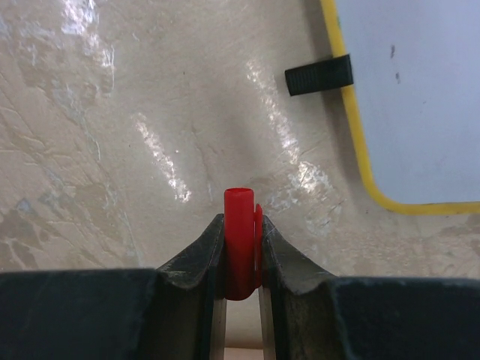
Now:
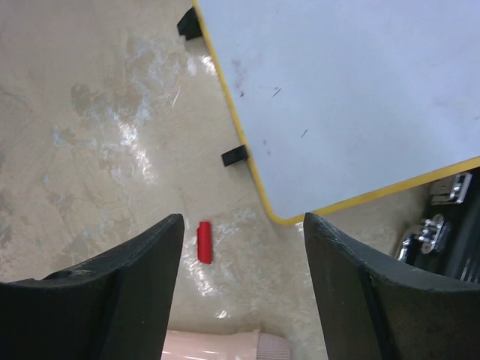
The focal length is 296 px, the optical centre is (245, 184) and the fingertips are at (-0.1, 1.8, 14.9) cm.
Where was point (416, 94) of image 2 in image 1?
out of view
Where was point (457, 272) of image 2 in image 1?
out of view
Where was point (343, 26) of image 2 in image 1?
out of view
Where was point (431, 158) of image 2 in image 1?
out of view
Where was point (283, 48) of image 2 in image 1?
out of view
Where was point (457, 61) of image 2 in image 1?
out of view
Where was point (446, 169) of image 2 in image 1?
out of view
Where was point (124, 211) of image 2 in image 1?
[91, 170]
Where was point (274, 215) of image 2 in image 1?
[378, 194]
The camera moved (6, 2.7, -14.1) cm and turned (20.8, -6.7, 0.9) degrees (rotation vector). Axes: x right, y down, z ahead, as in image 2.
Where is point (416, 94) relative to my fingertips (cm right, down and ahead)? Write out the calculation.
Same point in image 1: out of view, so can't triangulate
Estimated depth ≈ 18.9 cm
Right of the camera ≈ 11.0 cm
Down from the camera ≈ -5.9 cm
Offset = (right, down, depth) - fingertips = (11.0, -5.9, 18.9) - (-0.1, 1.8, 14.9) = (11.1, -7.7, 4.0) cm
Would closing now pinch that exact spot? no
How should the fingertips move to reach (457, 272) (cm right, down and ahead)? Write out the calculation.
Same point in image 1: out of view, so can't triangulate
Estimated depth ≈ 22.7 cm
Right of the camera ≈ 16.5 cm
Down from the camera ≈ 6.9 cm
Offset = (right, down, depth) - fingertips = (16.5, 6.9, 22.7) - (-0.1, 1.8, 14.9) = (16.6, 5.1, 7.8) cm
Would closing now pinch that exact spot? no
